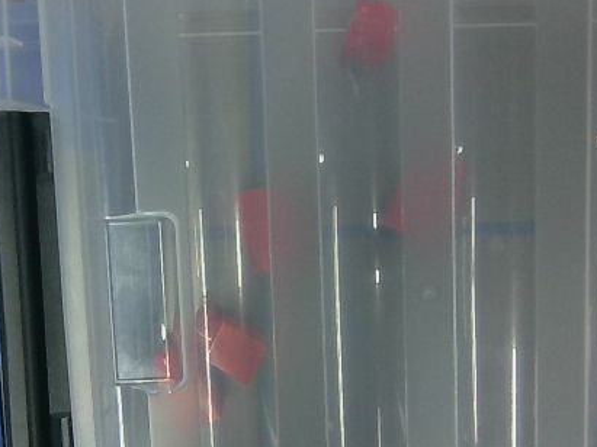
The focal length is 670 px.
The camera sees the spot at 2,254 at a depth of 11.5 in.
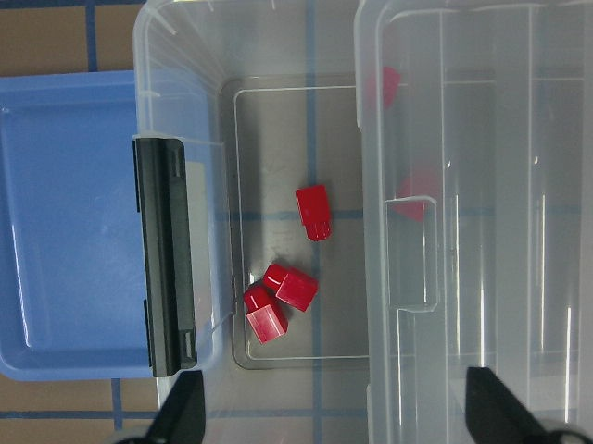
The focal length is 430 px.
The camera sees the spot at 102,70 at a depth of 18.5 in.
